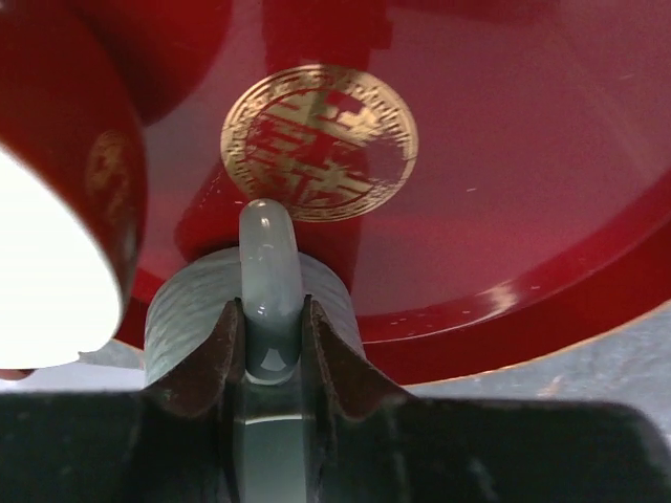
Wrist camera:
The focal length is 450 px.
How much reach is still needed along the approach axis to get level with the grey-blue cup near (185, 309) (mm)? Approximately 16 millimeters.
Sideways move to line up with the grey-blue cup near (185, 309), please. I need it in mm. Left: 36 millimeters.
